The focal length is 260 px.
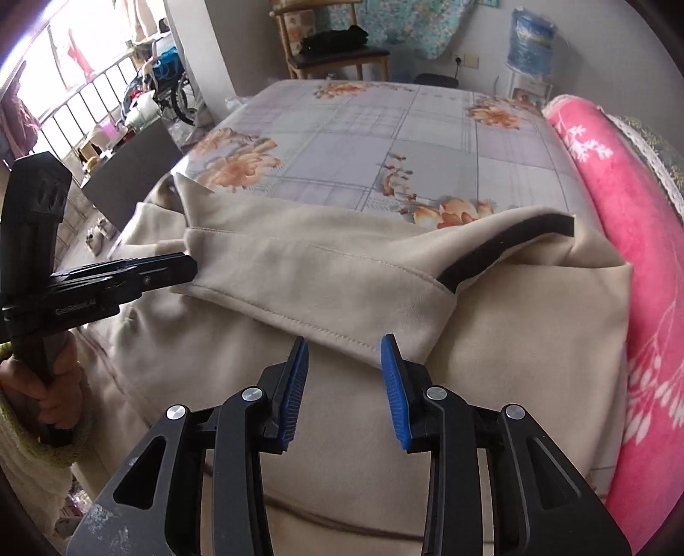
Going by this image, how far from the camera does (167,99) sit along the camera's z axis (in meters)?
1.14

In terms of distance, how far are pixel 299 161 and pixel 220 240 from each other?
146 millimetres

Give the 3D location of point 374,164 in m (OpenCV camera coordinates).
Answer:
(0.026, -0.120, 0.252)

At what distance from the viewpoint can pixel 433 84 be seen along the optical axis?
1.01 m

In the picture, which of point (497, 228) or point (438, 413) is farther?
point (497, 228)

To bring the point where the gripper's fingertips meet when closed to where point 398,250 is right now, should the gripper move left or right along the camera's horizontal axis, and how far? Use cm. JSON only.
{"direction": "right", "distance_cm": 2.7}

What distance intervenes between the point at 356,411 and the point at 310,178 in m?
0.22

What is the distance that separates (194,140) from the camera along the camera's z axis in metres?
1.32

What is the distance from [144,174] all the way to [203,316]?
4.355 ft

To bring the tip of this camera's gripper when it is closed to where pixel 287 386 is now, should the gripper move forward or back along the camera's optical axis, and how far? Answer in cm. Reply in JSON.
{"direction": "back", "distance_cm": 4.6}

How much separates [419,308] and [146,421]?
0.648 feet

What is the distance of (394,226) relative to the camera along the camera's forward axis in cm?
18.7

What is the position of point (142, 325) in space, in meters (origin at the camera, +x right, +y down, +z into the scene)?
(-0.170, 0.037, 0.165)

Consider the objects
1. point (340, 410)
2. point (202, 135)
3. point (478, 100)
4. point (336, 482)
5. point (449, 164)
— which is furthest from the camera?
point (202, 135)

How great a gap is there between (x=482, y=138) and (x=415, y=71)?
140.8 centimetres

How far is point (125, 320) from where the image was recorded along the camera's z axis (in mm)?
164

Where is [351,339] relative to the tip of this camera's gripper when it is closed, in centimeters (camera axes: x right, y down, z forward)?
(0.0, -0.6, 0.6)

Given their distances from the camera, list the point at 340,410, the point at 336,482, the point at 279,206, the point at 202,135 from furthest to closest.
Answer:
the point at 202,135, the point at 279,206, the point at 340,410, the point at 336,482

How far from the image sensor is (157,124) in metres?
0.83

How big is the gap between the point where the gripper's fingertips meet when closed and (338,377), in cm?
2.2

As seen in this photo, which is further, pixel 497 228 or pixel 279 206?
pixel 279 206

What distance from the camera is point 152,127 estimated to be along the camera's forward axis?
821 millimetres

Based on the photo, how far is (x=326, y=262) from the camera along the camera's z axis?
0.520 ft

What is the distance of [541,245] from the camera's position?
140 mm

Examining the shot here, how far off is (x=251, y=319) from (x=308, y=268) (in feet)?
0.17

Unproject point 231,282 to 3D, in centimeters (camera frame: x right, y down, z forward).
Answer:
(-7.7, 0.1, 16.0)

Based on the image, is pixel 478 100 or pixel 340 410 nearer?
pixel 340 410
